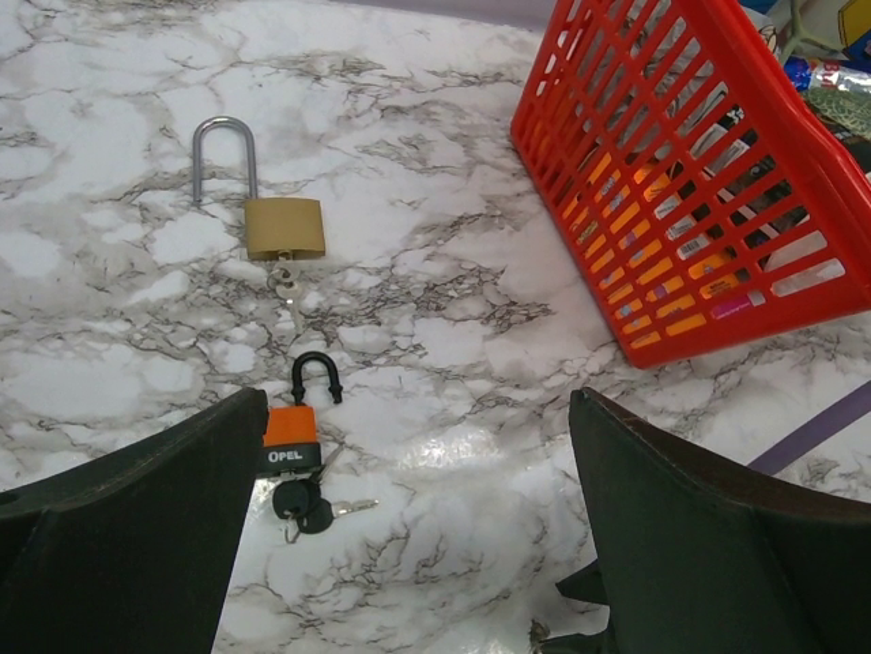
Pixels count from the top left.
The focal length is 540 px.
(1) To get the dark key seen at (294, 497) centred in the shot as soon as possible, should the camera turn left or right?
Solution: left
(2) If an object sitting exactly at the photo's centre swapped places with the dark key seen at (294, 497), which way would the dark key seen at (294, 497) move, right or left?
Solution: right
